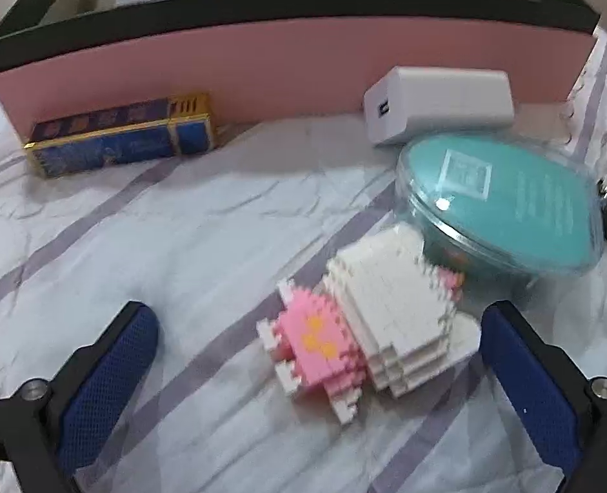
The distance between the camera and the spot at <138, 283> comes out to 11.8 centimetres.
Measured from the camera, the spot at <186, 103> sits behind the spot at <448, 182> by 2.8 centimetres.
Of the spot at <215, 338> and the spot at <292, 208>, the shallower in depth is the spot at <215, 338>.
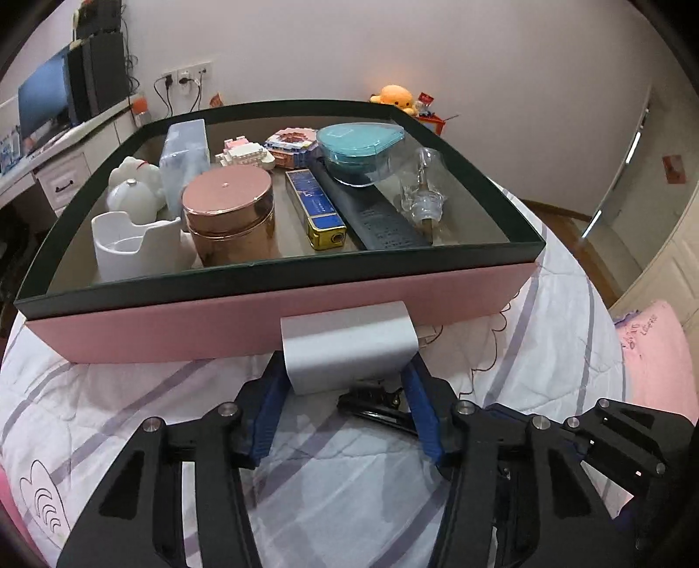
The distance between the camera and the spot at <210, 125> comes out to 21.6 centimetres.
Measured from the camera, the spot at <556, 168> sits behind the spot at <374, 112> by 121.8 centimetres.
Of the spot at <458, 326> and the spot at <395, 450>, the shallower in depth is the spot at <395, 450>.
